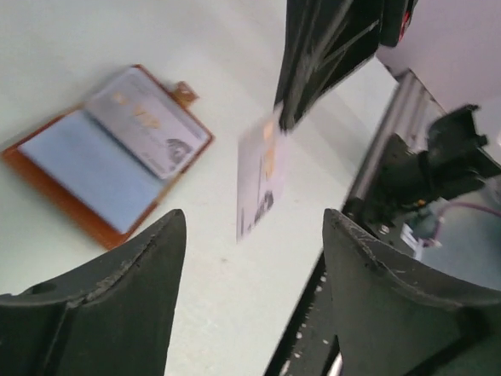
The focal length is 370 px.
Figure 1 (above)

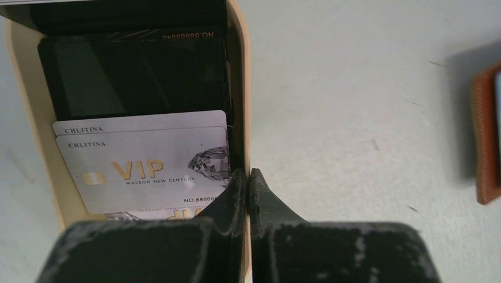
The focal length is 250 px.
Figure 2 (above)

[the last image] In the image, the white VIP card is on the left.
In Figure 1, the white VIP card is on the left.
